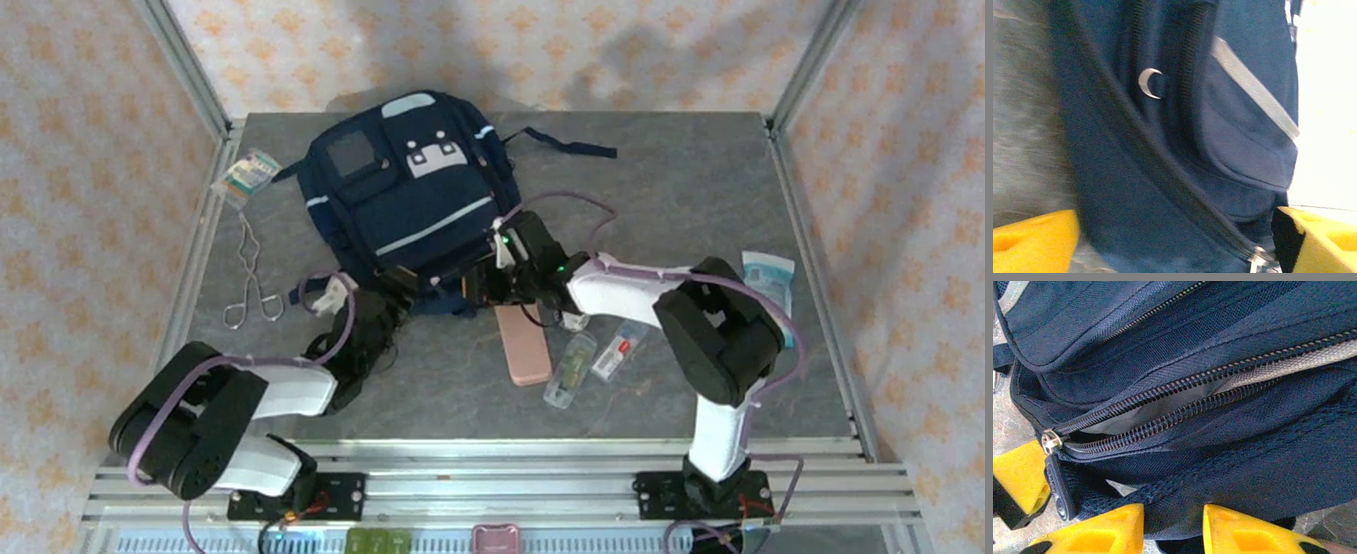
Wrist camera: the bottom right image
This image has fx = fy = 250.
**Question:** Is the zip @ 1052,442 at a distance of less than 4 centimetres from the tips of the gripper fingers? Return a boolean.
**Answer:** False

